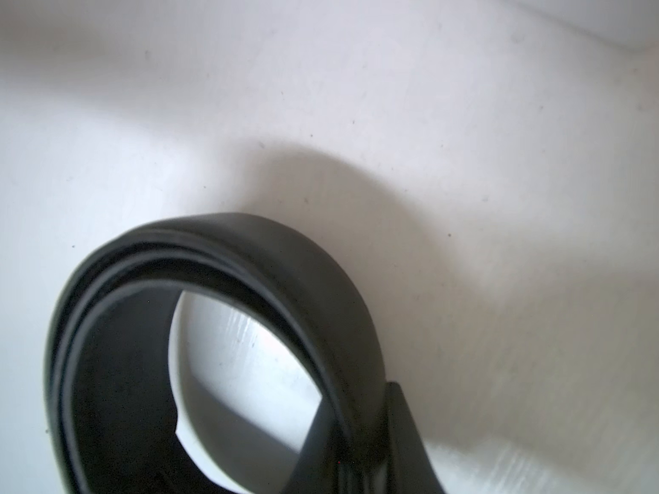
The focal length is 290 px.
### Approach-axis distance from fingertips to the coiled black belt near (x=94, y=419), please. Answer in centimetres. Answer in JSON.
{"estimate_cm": 0.7}

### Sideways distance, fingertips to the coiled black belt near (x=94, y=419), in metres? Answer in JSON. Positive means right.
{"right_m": -0.103}

